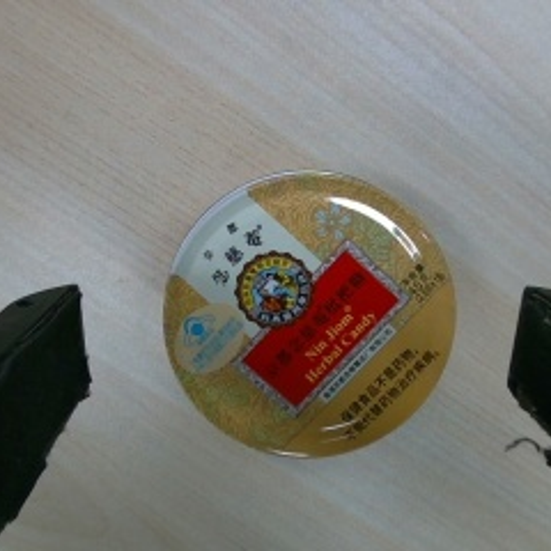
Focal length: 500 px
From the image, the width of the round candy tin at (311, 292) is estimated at 2.7 inches.
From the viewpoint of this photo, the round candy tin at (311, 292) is 4.6 inches away.
